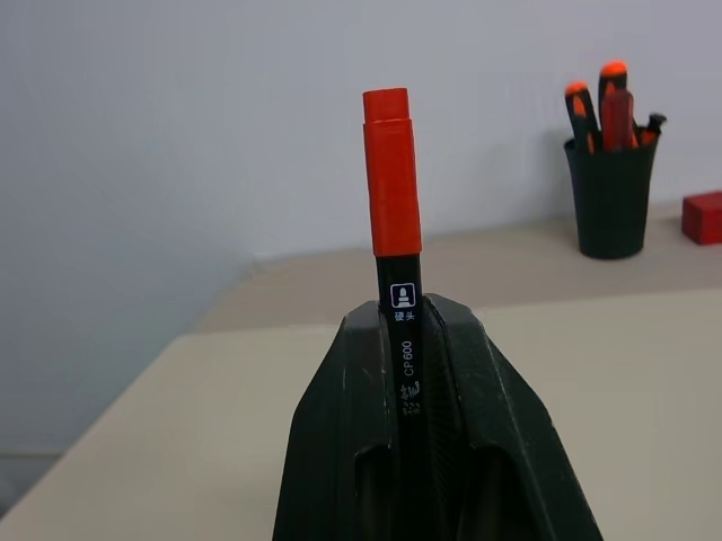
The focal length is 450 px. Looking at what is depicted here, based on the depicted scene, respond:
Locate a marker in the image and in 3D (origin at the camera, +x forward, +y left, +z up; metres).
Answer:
[392, 215], at (0.094, -0.006, 0.012)

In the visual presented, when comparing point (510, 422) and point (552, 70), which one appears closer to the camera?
point (510, 422)

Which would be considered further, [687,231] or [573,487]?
[687,231]

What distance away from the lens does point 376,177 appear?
3.70 inches

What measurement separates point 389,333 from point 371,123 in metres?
0.044

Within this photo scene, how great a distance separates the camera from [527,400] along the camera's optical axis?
0.218ft

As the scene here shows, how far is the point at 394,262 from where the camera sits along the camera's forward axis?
3.69 inches

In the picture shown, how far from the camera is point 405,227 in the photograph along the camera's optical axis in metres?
0.094

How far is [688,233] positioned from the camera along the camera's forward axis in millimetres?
459

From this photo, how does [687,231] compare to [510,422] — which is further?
[687,231]

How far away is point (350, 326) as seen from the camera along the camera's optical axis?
85 millimetres

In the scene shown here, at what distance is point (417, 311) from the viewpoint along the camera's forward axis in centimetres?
9.3

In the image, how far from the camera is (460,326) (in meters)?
0.079

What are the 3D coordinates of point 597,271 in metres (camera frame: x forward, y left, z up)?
(0.447, -0.237, 0.001)

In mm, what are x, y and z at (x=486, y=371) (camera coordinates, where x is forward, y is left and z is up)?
(69, -19, -15)

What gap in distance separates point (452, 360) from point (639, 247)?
1.548 ft

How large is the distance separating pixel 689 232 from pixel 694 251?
0.102ft
